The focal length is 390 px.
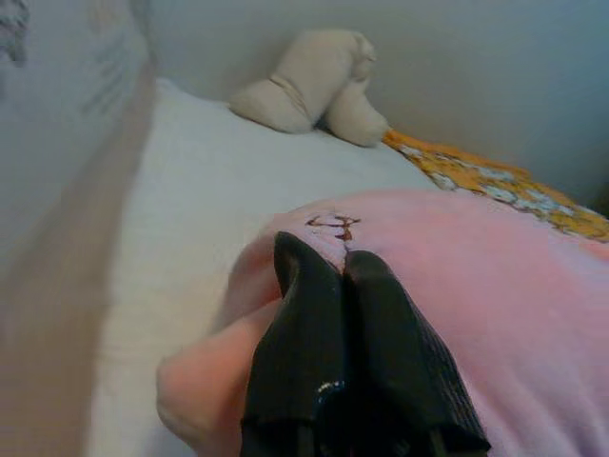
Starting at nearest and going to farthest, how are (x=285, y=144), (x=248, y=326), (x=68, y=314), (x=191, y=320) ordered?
(x=248, y=326) < (x=68, y=314) < (x=191, y=320) < (x=285, y=144)

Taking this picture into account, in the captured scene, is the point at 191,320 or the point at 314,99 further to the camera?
the point at 314,99

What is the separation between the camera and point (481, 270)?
116mm

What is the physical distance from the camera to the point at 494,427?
0.275ft

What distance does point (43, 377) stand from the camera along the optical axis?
247 mm

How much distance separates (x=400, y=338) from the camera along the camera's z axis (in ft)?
0.213

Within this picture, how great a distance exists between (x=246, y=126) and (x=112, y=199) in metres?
0.602

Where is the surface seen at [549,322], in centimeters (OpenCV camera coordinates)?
(6.5, 2.5, 10.5)

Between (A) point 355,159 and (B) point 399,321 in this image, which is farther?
(A) point 355,159

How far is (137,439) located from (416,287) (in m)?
0.252

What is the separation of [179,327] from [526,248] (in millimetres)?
317

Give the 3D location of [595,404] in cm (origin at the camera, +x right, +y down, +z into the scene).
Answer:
(6.9, 4.2, 9.3)

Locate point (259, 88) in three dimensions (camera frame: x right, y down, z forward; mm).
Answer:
(-139, -402, 1096)

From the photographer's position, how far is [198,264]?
18.28 inches

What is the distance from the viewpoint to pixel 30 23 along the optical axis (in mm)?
312

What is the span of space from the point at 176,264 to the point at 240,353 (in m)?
0.380

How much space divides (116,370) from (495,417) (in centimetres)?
29.9

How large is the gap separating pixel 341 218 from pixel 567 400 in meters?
0.077

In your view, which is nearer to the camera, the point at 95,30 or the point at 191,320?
the point at 191,320

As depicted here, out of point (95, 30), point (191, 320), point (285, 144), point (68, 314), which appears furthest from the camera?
point (285, 144)

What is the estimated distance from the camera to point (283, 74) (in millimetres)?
1131

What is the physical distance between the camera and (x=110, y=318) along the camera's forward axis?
34.5 centimetres

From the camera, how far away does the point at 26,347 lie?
249mm
